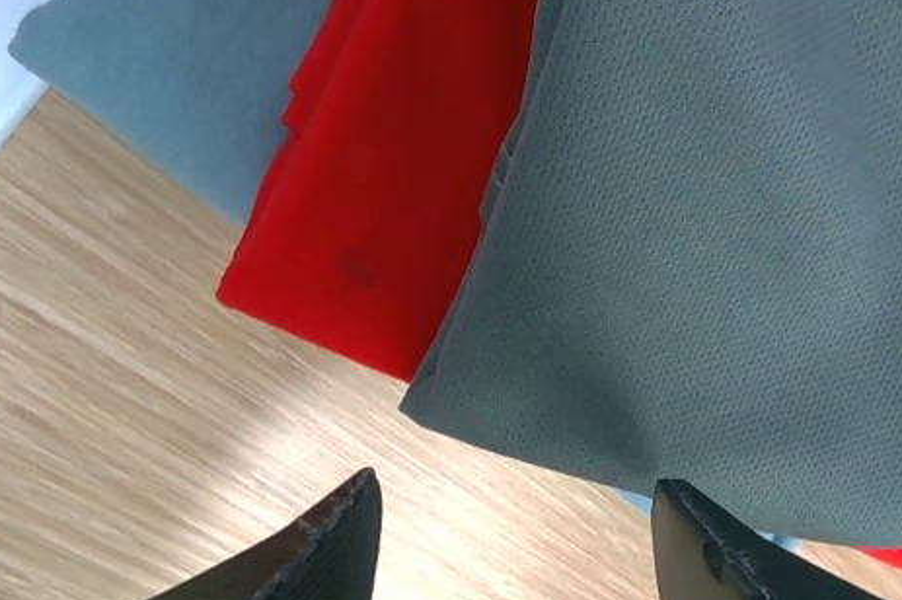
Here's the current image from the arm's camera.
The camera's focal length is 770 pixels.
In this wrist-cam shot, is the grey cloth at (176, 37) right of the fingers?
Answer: No.
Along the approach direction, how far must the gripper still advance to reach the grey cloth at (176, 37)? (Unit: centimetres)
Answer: 7.1 centimeters.
